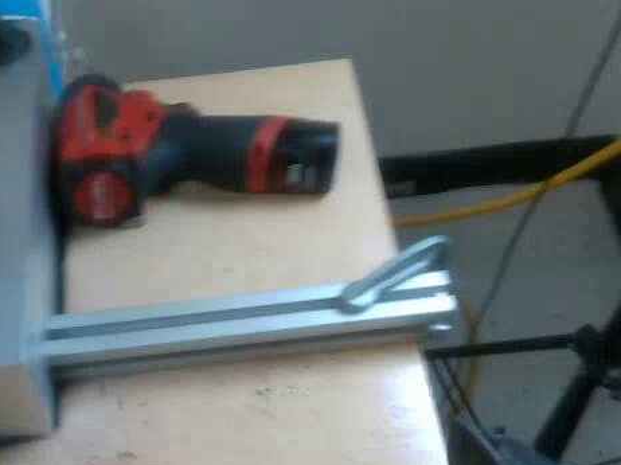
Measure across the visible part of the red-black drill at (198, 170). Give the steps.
Real size ≈ 18.0 cm
Edges: (53, 141), (310, 193)
Apparent size = √((310 − 53)² + (193 − 141)²) = 262 px
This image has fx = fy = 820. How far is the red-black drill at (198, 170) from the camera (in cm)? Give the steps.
Depth = focal length × real size ÷ apparent size = 820 × 18.0 ÷ 262 = 56.3 cm
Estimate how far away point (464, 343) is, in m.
1.414
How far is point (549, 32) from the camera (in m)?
1.287
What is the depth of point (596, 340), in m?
0.867
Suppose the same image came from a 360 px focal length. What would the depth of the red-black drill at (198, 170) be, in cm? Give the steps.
Depth = focal length × real size ÷ apparent size = 360 × 18.0 ÷ 262 = 24.7 cm
